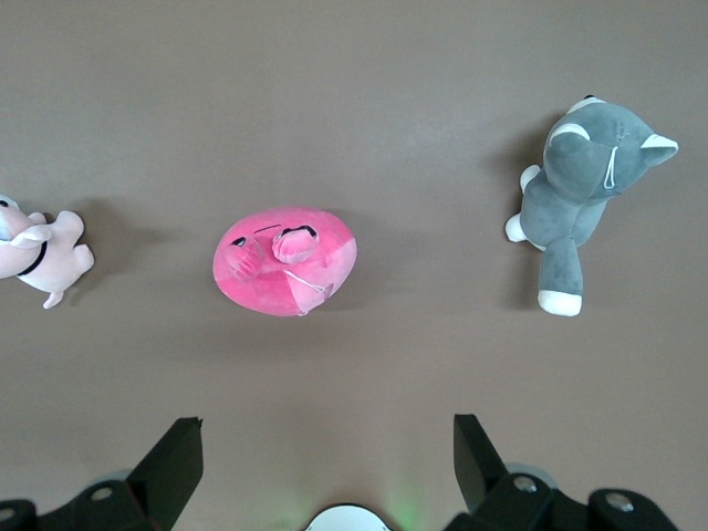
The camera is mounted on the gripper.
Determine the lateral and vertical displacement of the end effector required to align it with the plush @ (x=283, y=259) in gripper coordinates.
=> 2.6 inches left and 1.3 inches up
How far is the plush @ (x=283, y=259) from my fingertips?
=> about 12.4 inches
